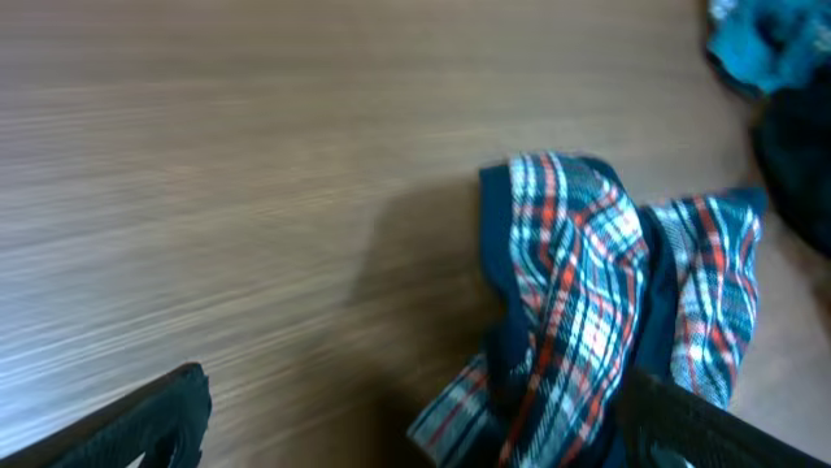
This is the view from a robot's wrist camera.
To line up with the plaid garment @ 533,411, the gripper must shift right.
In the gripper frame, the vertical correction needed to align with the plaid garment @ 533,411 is 0.06 meters down.
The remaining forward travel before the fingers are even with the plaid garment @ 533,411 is 0.05 meters.
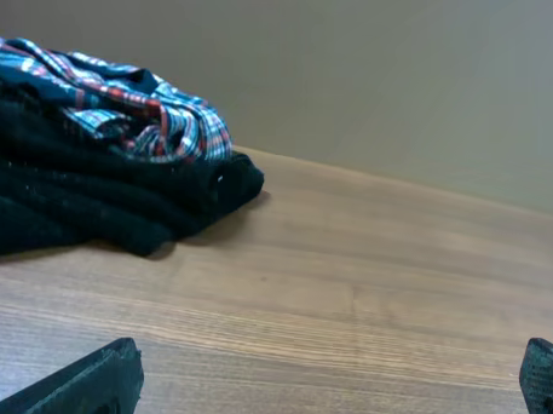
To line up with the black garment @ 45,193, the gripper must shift left.
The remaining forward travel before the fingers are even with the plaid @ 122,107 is 0.29 meters.
